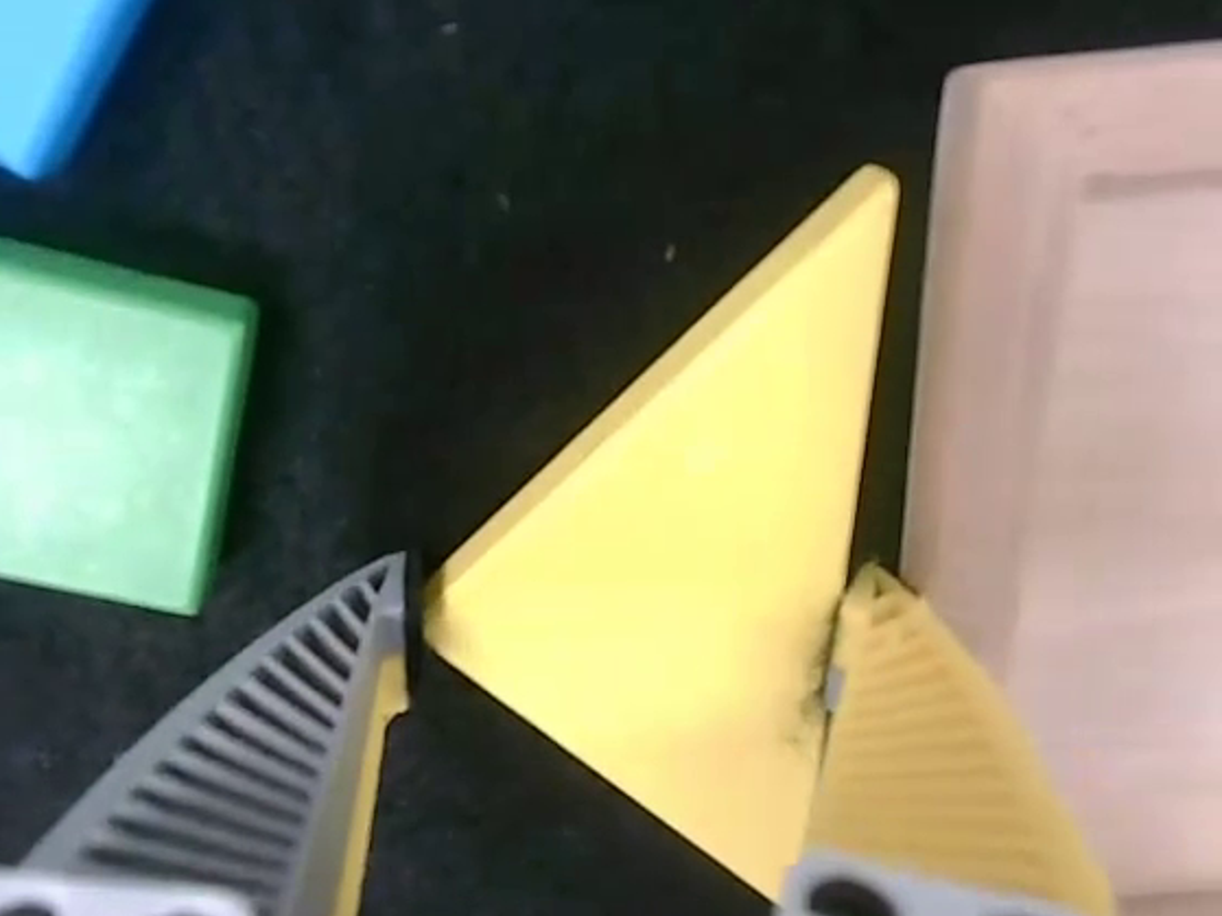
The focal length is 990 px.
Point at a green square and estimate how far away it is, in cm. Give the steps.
Location: (57, 392)
Edge pixels: (7, 577), (70, 257)
Span in the image = √((70 − 7)² + (577 − 257)²) = 326 px
Actual span ≈ 3.3 cm
Depth = focal length × actual span ÷ span in the image = 990 × 3.3 ÷ 326 = 10.0 cm
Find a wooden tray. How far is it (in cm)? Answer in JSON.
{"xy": [1063, 506], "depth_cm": 10.5}
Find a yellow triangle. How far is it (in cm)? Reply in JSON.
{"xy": [641, 604], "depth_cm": 10.9}
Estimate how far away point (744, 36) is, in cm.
8.7
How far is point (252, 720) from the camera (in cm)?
9.2
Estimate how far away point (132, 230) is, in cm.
9.5
